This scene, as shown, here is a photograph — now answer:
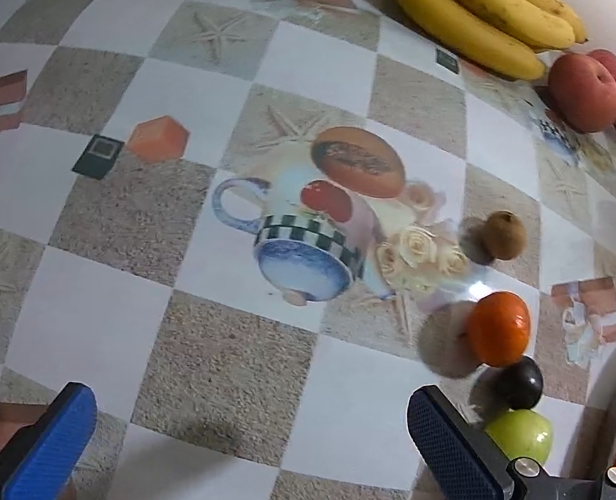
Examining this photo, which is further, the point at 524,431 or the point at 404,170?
the point at 404,170

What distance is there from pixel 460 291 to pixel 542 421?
8.0 centimetres

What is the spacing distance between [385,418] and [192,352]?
92mm

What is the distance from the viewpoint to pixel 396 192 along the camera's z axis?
0.195 m

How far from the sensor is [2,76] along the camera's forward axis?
0.535 ft

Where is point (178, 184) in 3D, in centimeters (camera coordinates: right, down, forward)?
(-6.0, -3.1, 16.8)

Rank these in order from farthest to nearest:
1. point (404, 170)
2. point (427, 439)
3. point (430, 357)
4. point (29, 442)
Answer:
1. point (404, 170)
2. point (430, 357)
3. point (427, 439)
4. point (29, 442)

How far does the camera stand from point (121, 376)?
136 millimetres

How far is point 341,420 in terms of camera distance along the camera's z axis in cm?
15.3

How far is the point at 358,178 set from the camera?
192 mm

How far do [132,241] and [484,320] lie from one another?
6.50 inches

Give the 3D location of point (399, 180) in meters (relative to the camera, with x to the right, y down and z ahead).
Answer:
(0.050, -0.038, 0.198)

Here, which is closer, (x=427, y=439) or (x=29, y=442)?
(x=29, y=442)

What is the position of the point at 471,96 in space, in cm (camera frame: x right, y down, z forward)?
(11.9, -10.9, 23.5)

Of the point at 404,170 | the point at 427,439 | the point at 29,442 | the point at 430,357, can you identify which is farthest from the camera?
the point at 404,170

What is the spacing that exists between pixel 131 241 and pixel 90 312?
3.7 cm

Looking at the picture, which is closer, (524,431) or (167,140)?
(524,431)

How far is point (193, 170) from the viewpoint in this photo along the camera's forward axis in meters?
0.172

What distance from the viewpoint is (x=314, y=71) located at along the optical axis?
0.683ft

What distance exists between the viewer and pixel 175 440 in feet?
0.438

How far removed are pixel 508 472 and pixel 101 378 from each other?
0.150m

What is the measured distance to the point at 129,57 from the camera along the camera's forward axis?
0.185 meters

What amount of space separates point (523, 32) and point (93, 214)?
32.3 cm
